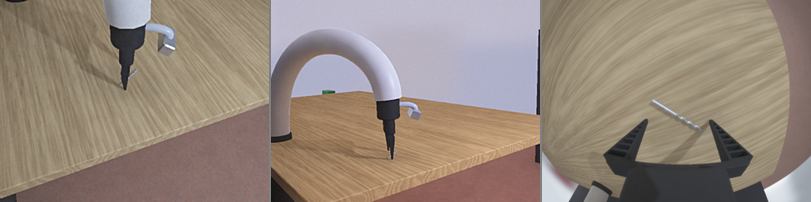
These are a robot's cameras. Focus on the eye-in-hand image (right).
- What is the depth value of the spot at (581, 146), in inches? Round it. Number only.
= 7
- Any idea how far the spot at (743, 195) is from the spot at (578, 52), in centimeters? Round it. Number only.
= 66
